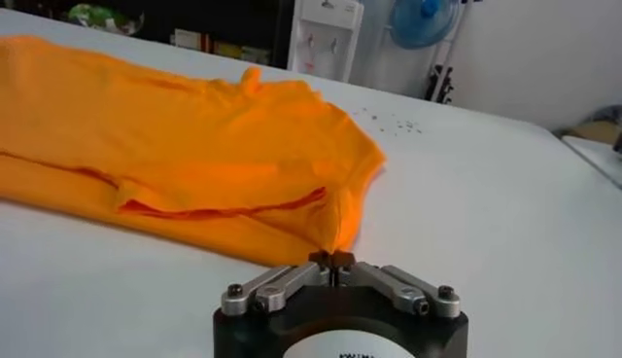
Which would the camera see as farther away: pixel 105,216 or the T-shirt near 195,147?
The T-shirt near 195,147, by depth.
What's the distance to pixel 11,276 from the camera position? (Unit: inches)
Depth: 7.3 inches.
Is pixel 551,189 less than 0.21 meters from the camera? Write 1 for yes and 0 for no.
0
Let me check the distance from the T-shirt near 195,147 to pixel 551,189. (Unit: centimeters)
About 43.2 centimeters, straight-line.
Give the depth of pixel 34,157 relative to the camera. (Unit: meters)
0.279 meters from the camera.
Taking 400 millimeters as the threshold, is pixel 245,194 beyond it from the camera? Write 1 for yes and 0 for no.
0
